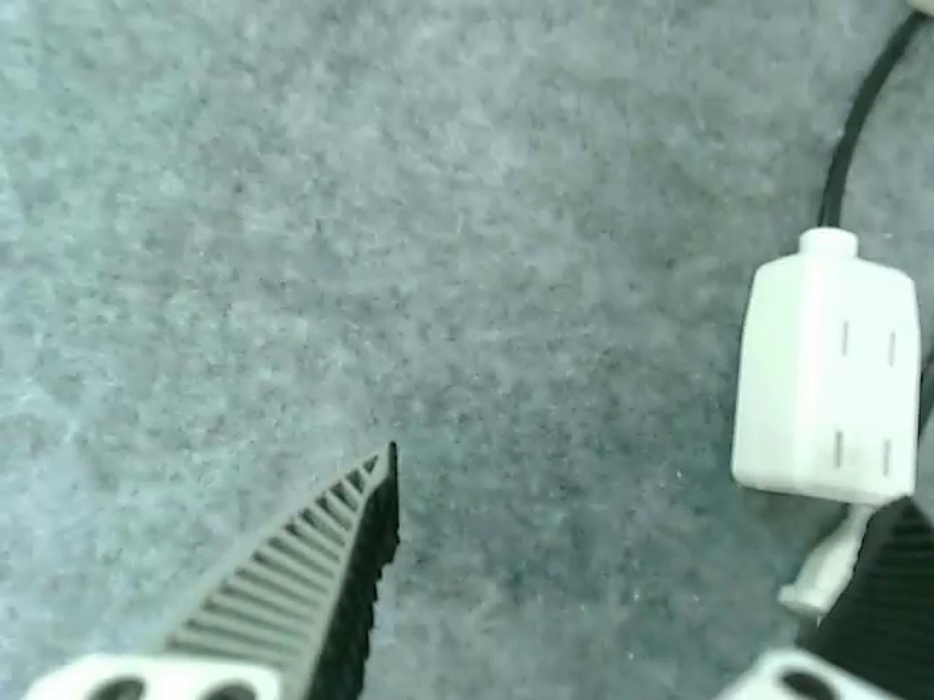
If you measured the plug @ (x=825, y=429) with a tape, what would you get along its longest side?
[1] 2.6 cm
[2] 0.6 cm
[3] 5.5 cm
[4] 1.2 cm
[3]
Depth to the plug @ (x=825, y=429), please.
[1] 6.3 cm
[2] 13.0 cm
[2]
